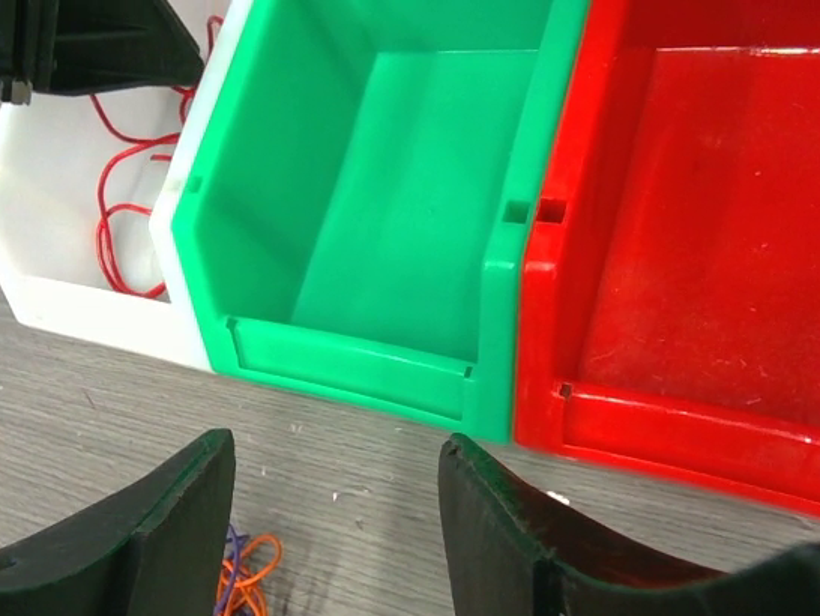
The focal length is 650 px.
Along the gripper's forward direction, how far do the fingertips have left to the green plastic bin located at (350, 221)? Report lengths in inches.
6.0 inches.
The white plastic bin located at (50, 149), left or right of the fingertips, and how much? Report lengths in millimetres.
134 millimetres to the left.
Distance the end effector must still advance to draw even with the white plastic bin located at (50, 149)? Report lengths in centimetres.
19.0 centimetres.
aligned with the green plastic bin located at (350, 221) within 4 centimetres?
No.
